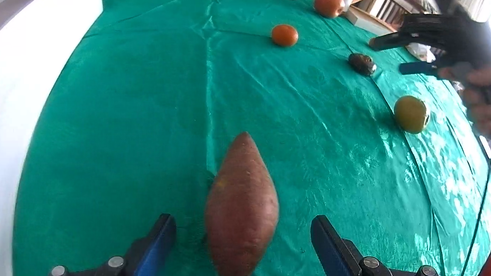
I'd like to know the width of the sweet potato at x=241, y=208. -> About 0.037 metres across.
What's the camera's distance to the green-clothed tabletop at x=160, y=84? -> It's roughly 0.179 metres from the lens.
